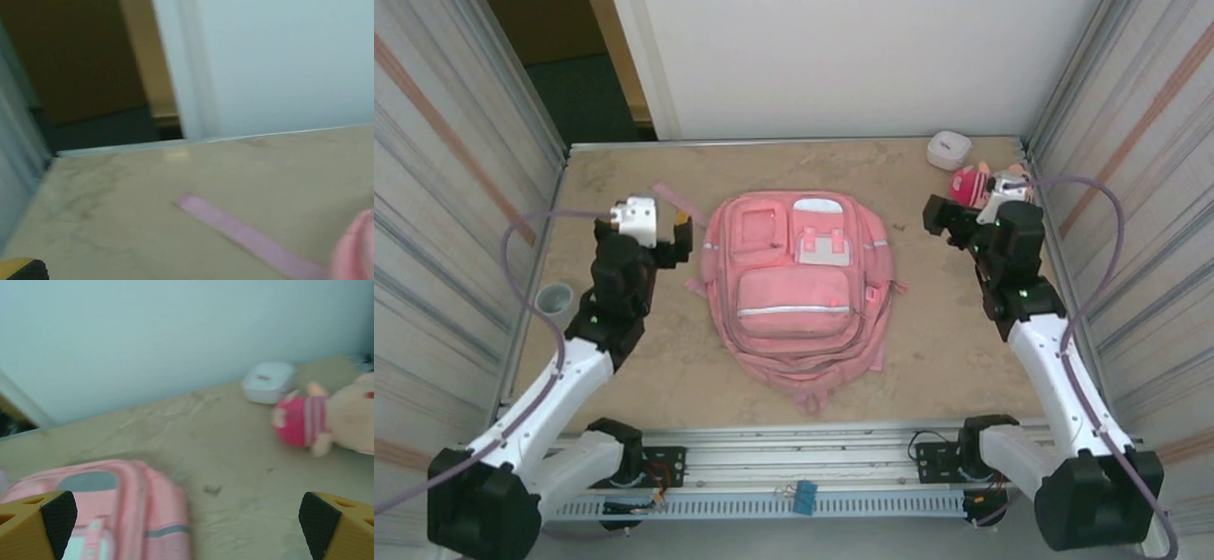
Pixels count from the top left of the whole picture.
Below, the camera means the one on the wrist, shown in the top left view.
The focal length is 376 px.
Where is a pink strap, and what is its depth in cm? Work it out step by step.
Position in the image: (247, 242)
Edge pixels: (247, 250), (260, 230)
Size in pixels = sqrt((260 - 247)^2 + (250 - 230)^2) = 24 px
Physical size ≈ 2.6 cm
Depth = focal length * physical size / size in pixels = 376 * 2.6 / 24 = 40.7 cm
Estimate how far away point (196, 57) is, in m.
0.578
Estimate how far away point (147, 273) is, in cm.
38.9
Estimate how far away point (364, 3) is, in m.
0.518
